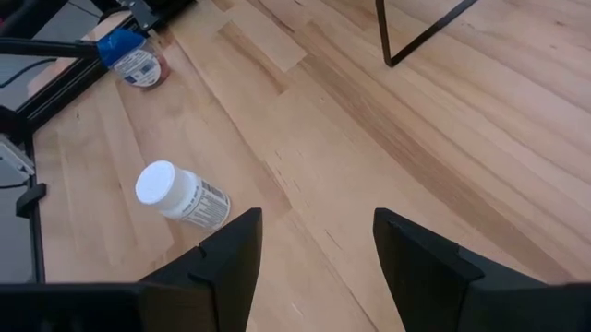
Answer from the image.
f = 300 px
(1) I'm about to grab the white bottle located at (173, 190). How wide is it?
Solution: 5 centimeters
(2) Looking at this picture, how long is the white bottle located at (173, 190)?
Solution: 10 centimeters
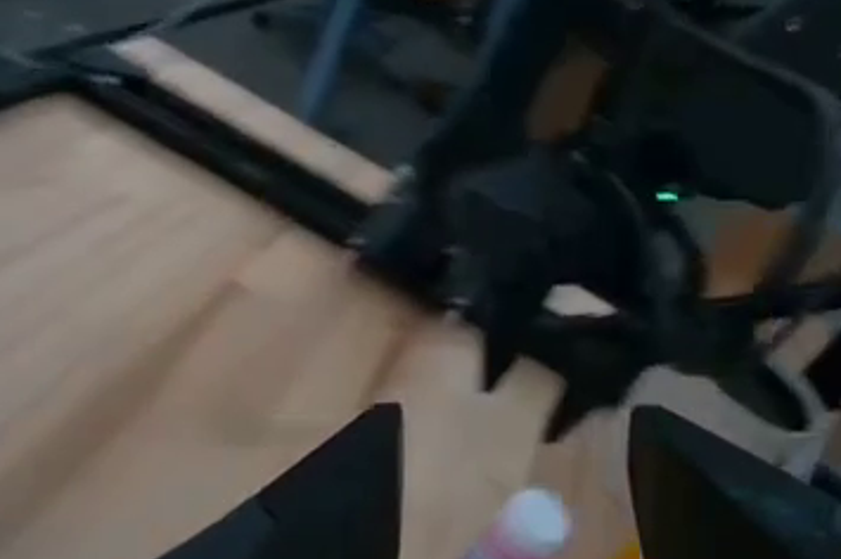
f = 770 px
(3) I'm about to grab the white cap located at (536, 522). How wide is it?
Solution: 4 centimeters
